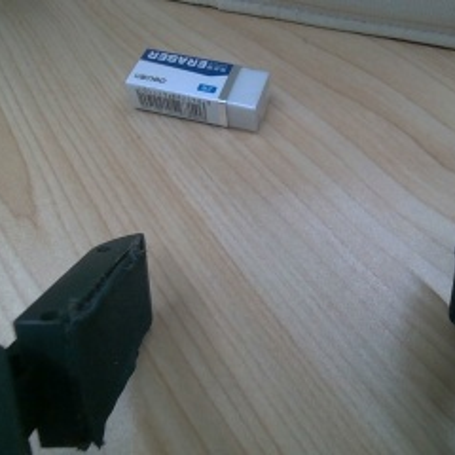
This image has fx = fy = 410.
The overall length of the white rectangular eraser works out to 44 millimetres.
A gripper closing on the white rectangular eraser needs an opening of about 19 millimetres.
